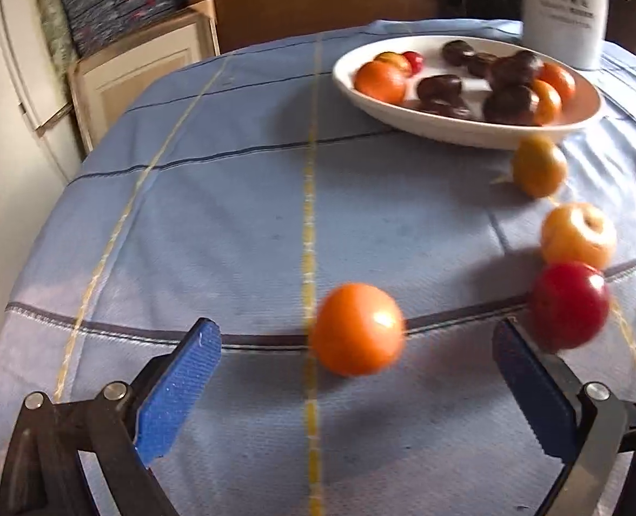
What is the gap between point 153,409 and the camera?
0.231 feet

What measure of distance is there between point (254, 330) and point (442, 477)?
0.352 ft

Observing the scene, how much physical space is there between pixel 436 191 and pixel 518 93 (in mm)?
105

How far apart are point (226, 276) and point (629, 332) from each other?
22.1 centimetres

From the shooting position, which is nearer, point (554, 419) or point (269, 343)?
point (554, 419)

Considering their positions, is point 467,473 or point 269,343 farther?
point 269,343

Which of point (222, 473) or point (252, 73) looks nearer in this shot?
point (222, 473)

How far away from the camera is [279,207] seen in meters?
0.21

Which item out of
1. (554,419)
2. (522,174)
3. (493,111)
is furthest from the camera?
(493,111)

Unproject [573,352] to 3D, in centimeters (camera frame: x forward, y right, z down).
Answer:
(11.5, 11.5, 4.7)

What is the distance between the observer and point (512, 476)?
0.09 meters

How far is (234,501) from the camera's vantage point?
106 millimetres

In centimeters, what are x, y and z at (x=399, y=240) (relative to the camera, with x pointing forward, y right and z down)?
(17.7, 4.4, -0.9)

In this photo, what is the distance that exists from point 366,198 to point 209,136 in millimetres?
182

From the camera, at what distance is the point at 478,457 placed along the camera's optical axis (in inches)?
3.97

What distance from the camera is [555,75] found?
0.20m

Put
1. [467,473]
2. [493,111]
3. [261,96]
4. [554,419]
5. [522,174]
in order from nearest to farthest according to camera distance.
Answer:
[554,419] → [467,473] → [522,174] → [493,111] → [261,96]

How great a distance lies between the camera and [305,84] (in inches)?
13.49

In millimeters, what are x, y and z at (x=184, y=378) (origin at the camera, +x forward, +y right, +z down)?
(90, -40, 36)

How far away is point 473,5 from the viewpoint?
795mm

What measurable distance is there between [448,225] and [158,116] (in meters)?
0.37

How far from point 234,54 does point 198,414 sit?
56.6 cm

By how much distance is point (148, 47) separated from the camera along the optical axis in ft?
2.91
